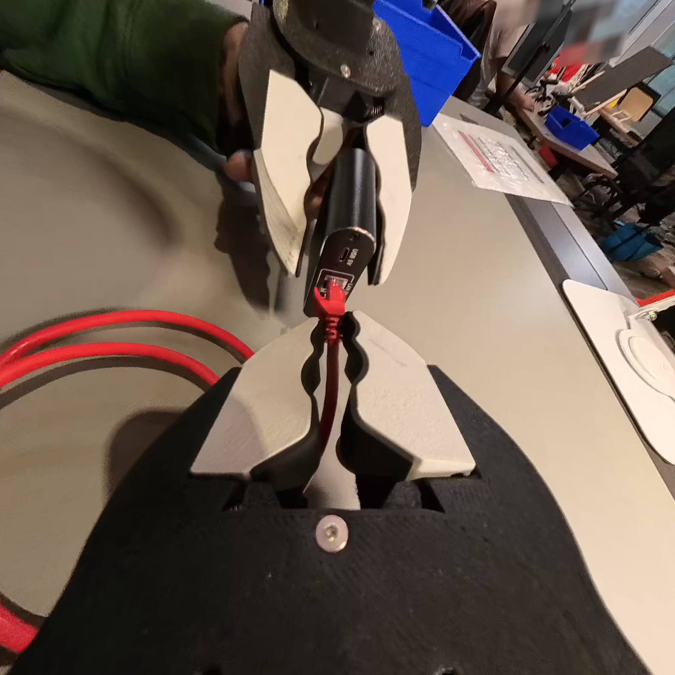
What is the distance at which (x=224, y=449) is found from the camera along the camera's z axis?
0.224 ft

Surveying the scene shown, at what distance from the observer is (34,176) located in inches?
7.17

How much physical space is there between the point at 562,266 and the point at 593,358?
0.158m

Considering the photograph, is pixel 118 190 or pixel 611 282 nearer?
pixel 118 190

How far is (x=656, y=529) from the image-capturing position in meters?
0.222

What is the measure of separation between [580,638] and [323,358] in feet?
0.528

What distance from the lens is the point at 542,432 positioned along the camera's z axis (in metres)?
0.231

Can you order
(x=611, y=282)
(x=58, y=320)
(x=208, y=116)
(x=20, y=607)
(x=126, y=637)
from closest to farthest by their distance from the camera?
(x=126, y=637) < (x=20, y=607) < (x=58, y=320) < (x=208, y=116) < (x=611, y=282)

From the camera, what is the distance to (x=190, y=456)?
0.220 ft

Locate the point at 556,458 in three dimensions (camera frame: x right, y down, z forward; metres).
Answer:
(0.172, 0.095, 0.222)

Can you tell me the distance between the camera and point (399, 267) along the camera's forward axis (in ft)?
0.889

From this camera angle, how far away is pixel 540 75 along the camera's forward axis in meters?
1.563

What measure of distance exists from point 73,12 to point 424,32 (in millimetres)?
384

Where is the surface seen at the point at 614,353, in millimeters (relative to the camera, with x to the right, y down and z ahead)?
(318, 18, 325)

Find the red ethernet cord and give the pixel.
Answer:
(330, 365)

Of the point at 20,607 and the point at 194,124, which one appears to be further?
the point at 194,124

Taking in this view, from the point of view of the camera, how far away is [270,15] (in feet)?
0.439

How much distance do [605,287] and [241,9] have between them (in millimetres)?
703
